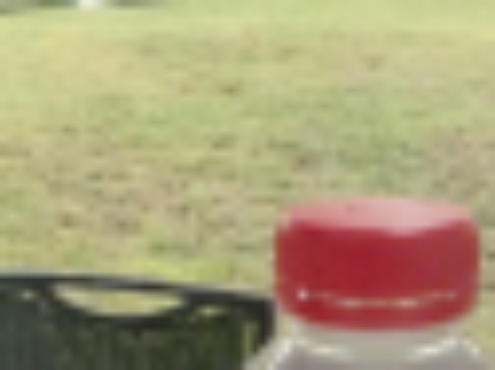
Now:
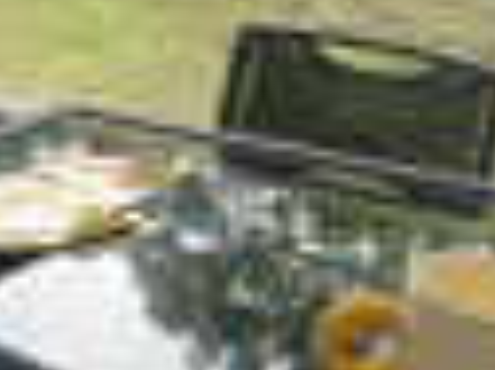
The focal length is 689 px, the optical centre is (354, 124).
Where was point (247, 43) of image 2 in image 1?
out of view
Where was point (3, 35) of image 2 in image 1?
out of view
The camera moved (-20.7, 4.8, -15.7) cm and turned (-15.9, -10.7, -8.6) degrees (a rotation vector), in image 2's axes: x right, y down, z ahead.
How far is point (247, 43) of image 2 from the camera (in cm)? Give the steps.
Match in image 1: out of view, so can't triangulate
Depth: about 117.9 cm
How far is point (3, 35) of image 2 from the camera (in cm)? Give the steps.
Match in image 1: out of view, so can't triangulate
Depth: about 332.3 cm
